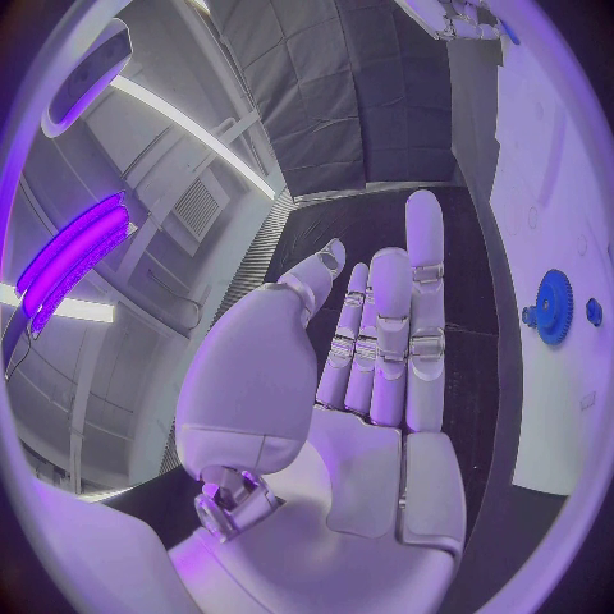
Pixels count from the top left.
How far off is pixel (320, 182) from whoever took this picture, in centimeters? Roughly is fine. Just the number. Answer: 119
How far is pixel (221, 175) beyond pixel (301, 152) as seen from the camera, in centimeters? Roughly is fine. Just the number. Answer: 43
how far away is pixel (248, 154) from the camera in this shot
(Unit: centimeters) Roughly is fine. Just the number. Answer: 173
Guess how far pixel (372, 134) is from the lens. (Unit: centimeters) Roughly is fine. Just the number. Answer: 84
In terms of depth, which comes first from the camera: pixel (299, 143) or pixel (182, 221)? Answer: pixel (299, 143)
